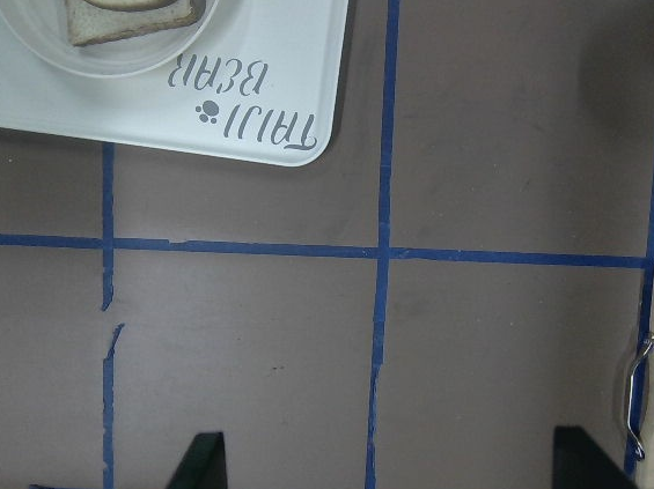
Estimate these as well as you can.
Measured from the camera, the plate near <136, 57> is 18.3 in away.
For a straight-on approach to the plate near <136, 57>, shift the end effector 7.7 in left and 7.7 in up.
